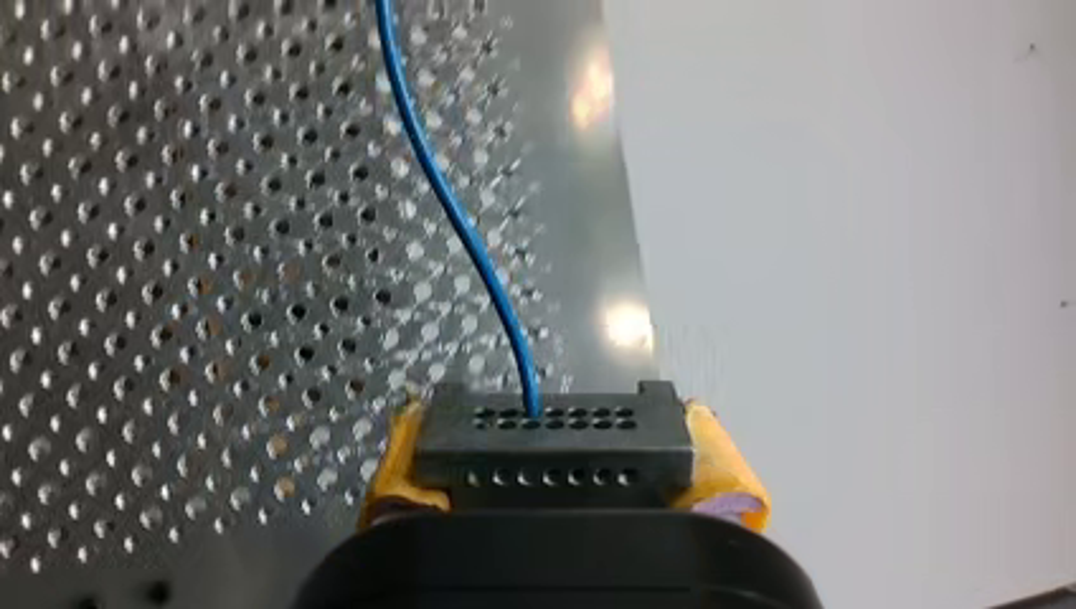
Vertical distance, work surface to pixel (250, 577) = 1.8 cm.
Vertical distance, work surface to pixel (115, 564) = 1.8 cm.
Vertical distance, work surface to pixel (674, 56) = 0.0 cm.
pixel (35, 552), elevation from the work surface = 1.8 cm.
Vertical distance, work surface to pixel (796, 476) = 0.0 cm.
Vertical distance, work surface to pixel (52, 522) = 1.7 cm.
